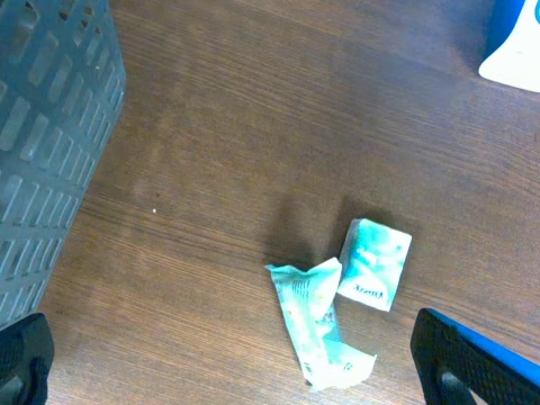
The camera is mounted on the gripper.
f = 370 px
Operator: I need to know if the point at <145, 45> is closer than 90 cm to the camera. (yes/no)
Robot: yes
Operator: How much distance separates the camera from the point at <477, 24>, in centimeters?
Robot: 43.9 cm
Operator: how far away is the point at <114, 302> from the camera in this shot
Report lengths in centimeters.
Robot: 33.7 cm
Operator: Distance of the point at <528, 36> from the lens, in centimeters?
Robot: 37.2 cm
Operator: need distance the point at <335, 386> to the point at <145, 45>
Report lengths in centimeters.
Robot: 39.7 cm
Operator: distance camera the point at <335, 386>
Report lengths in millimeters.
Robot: 358 mm
